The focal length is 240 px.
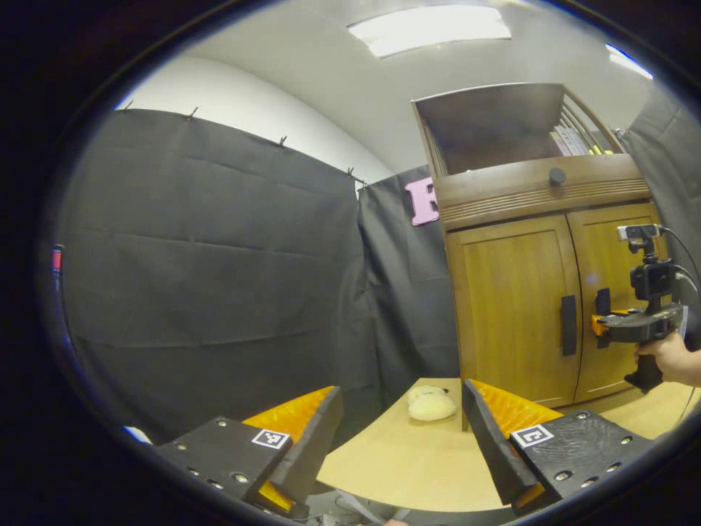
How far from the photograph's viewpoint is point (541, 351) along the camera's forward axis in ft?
1.056

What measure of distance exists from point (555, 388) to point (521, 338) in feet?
0.545

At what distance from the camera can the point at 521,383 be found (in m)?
0.336

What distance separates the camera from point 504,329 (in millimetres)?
384

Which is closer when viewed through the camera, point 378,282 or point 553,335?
point 553,335

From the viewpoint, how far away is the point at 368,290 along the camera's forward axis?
139.1cm

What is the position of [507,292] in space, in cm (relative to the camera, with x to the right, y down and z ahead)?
(31.2, 6.8, 39.1)

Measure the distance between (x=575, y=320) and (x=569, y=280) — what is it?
3.58 inches

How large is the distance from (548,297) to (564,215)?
0.638ft

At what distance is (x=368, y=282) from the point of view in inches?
54.99

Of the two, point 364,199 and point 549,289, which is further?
point 364,199

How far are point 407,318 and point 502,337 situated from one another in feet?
2.860

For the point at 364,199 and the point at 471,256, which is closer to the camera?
the point at 471,256

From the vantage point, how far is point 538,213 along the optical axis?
0.351m

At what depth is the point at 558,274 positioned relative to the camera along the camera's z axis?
12.49 inches

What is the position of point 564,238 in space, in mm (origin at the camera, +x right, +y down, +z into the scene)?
(410, -58, 311)

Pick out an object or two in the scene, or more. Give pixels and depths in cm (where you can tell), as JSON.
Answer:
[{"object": "wooden shoe cabinet", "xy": [534, 292], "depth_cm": 35.2}, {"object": "pale wooden desk", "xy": [402, 460]}]

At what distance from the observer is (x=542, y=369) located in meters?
0.311
